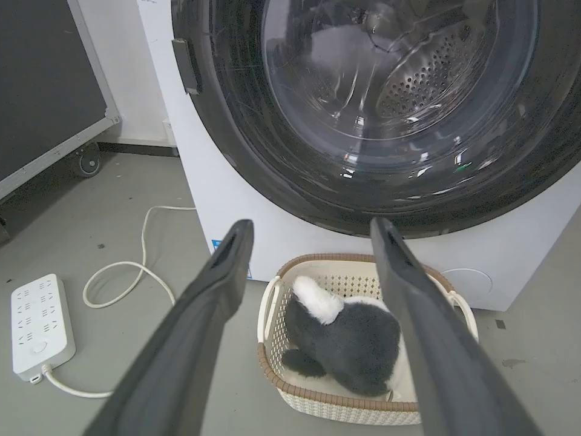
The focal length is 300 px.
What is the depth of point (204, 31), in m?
0.329
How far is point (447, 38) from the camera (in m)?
0.348
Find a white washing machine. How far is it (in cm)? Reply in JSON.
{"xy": [431, 114], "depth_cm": 40.5}
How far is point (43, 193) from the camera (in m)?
0.984
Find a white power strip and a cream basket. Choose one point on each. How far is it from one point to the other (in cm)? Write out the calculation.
White power strip: at (40, 330), depth ≈ 55.8 cm
Cream basket: at (342, 273), depth ≈ 54.7 cm
Gap across the image ≈ 60.5 cm
Depth gap = 55.8 - 54.7 = 1.1 cm
Distance = √(gap across the image² + depth gap²) = √(60.5² + 1.1²) = 60.5 cm
